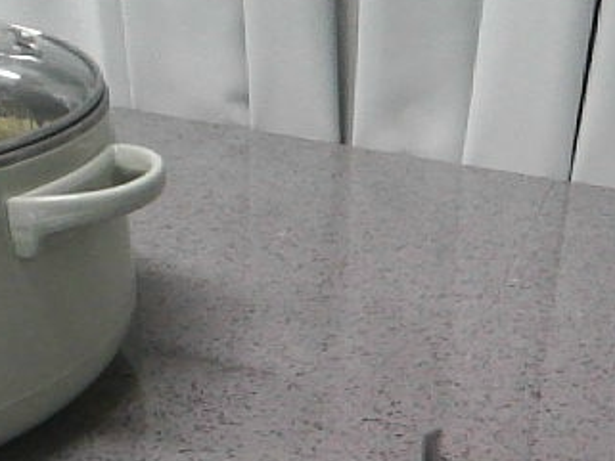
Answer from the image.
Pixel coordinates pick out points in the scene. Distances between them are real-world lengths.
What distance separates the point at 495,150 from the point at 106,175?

0.438 m

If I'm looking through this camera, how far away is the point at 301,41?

0.803 m

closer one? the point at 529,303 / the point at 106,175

the point at 106,175

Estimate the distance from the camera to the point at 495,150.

0.776 m

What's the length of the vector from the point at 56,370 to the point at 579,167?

0.487 m

